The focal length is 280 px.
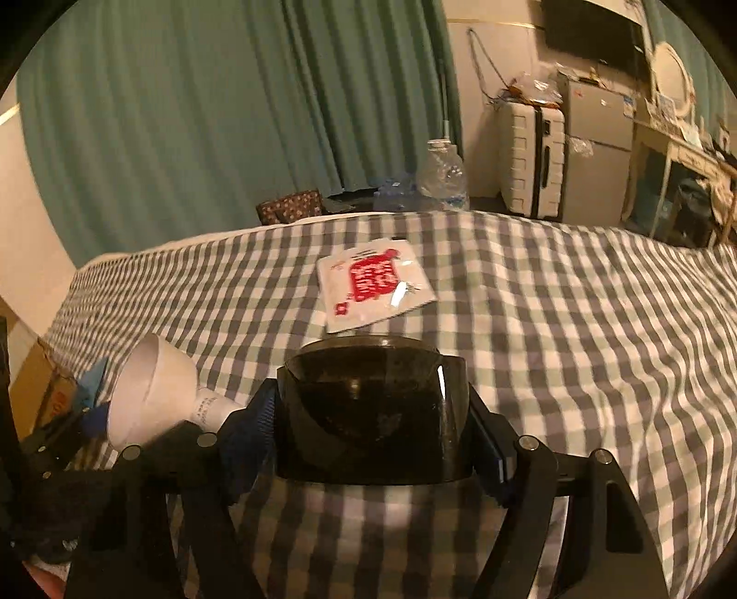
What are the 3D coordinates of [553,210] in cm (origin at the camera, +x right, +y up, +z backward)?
(92.3, 48.7, -112.9)

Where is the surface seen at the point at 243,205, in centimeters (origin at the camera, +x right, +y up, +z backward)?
(-55.2, 45.9, -111.4)

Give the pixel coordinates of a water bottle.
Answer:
[441,175]

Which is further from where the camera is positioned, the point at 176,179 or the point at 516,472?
the point at 176,179

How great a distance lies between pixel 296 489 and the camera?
102 millimetres

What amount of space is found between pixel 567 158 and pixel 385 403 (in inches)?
56.15

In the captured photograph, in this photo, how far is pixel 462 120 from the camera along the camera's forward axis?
1.277 m

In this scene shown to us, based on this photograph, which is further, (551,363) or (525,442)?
(551,363)

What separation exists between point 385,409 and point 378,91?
1798mm

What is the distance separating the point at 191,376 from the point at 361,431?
0.336 feet

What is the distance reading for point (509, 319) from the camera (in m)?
0.137

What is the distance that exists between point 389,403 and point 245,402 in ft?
0.308

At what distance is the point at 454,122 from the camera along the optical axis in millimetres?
1307

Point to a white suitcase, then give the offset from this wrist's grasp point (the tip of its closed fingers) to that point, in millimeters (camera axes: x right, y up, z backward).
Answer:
[531, 156], offset (734, 721, -855)

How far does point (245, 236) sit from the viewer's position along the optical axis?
9.43 inches

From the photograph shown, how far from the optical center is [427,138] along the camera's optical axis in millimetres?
1459

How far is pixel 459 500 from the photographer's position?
85 mm

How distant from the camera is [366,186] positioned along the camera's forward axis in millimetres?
1810

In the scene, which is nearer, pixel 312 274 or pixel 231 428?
pixel 231 428
